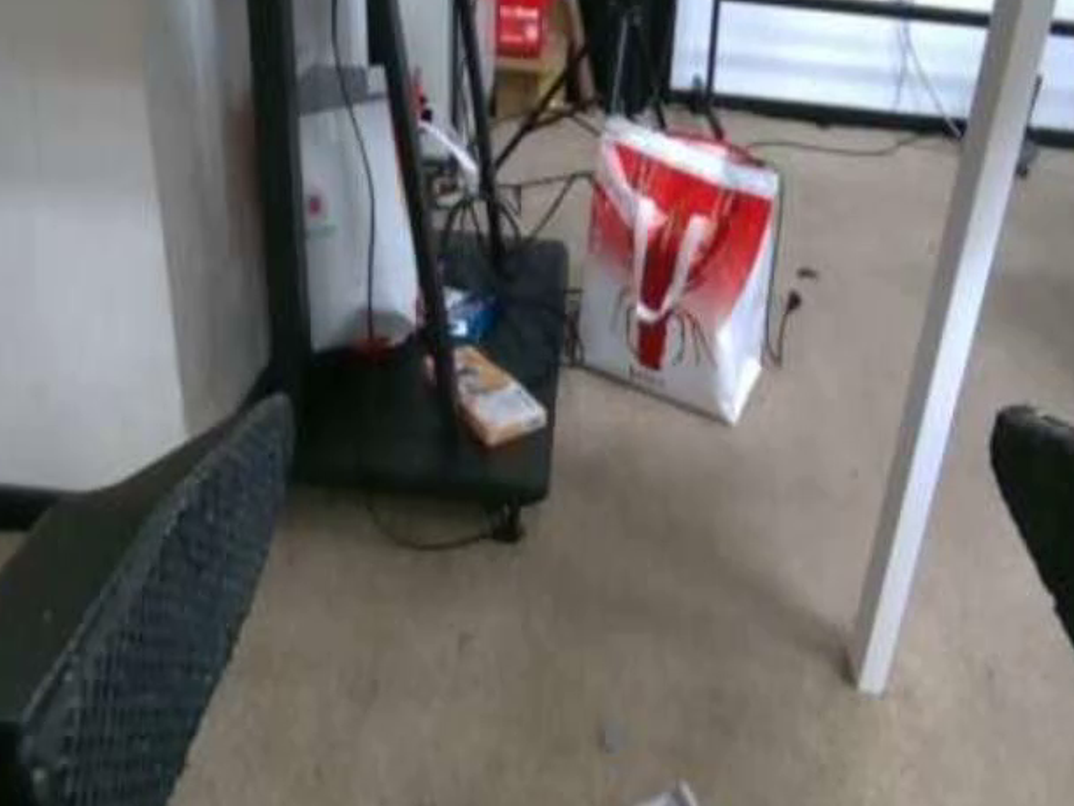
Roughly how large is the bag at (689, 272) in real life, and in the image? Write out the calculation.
Physical size ≈ 28.4 cm
Opposite edges: (587, 260), (769, 282)
Size in pixels = √((769 - 587)² + (282 - 260)²) = 183 px
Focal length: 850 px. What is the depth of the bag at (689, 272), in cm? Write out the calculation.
Depth = focal length · physical size / size in pixels = 850 · 28.4 / 183 = 131.9 cm
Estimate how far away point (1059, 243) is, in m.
2.101
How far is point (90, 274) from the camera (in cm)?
89.4
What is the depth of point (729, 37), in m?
2.753
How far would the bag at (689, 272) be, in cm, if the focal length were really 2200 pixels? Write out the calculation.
Depth = focal length · physical size / size in pixels = 2200 · 28.4 / 183 = 341.4 cm
